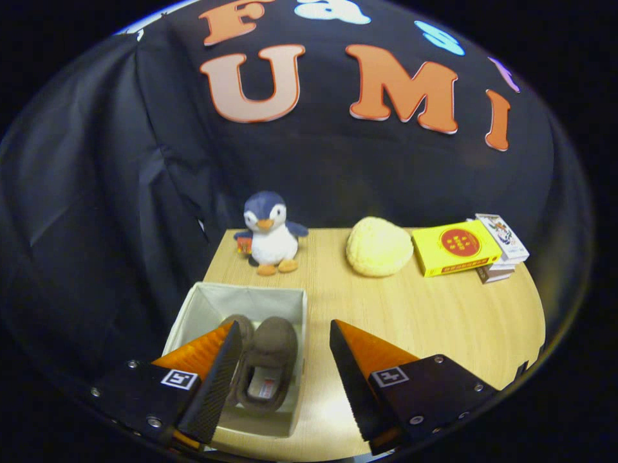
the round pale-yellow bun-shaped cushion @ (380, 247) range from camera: 0.476 m
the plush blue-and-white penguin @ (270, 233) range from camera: 0.502 m
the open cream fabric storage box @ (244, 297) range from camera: 0.326 m
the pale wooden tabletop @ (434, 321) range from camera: 0.394 m
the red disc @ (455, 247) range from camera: 0.519 m
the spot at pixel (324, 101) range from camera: 0.509 m
